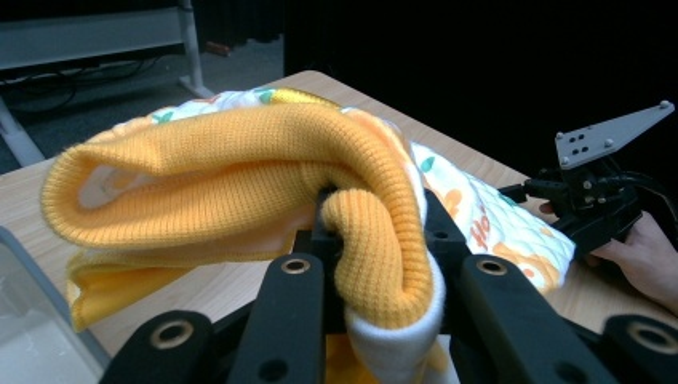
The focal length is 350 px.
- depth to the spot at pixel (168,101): 164.4 cm.
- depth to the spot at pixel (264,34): 230.5 cm.
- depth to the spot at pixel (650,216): 32.6 cm.
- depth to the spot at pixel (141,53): 175.7 cm.
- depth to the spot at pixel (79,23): 128.2 cm.
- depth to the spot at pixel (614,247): 31.5 cm.
